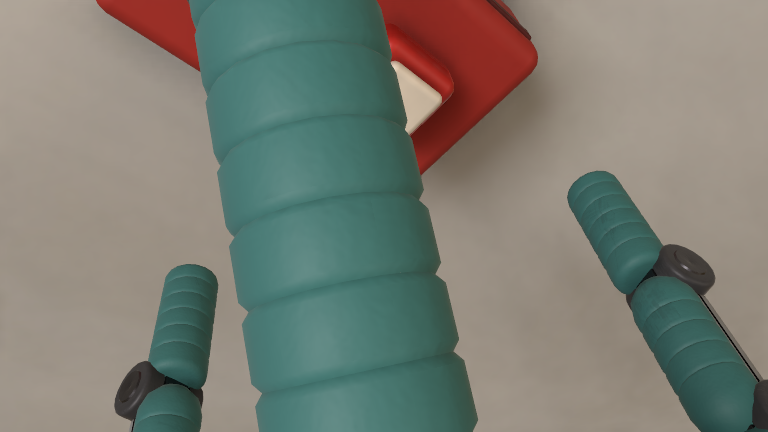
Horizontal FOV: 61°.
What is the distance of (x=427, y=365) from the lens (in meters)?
0.044

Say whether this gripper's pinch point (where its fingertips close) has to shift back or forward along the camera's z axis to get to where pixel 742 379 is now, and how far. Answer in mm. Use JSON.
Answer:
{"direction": "back", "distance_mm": 40}

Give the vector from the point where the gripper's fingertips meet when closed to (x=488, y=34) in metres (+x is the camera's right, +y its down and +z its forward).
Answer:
(0.045, -0.048, 0.072)

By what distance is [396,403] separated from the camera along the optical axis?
42mm

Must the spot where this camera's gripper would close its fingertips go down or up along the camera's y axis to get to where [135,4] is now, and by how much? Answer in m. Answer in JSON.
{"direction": "up", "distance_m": 0.052}

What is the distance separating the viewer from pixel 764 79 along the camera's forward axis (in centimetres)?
33.8

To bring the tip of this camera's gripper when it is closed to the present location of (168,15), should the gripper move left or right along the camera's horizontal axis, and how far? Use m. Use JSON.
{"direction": "left", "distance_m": 0.070}

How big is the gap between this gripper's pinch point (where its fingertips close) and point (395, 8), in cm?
8.2

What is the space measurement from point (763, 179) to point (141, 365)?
36.7cm

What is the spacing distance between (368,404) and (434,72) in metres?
0.210

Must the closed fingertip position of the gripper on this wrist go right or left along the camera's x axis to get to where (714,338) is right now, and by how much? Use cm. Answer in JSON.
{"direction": "right", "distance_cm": 7.8}

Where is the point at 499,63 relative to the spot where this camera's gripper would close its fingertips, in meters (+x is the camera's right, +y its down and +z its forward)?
(0.051, -0.039, 0.081)

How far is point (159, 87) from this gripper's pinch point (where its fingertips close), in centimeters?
16.2

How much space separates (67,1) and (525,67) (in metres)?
0.190

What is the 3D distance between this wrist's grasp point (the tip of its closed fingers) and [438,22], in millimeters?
87

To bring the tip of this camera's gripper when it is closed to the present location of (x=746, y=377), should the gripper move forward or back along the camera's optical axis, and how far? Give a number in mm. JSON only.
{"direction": "back", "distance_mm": 40}

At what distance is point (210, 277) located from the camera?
0.638 feet

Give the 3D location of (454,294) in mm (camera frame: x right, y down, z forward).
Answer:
(46, 51, 420)

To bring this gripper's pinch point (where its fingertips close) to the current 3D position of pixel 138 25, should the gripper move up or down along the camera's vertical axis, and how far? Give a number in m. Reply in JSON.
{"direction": "up", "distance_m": 0.046}

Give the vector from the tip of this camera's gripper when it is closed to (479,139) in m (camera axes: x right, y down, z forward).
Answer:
(0.055, -0.019, 0.166)
